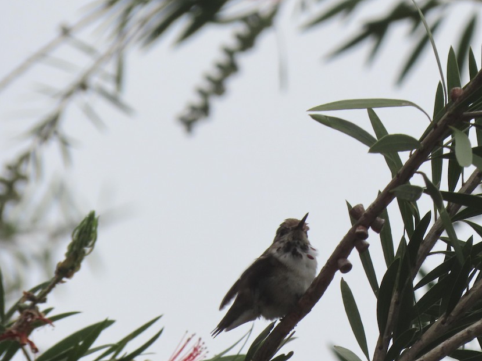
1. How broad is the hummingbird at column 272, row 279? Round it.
Looks like 4 centimeters.
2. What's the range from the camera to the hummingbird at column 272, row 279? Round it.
Roughly 71 centimeters.
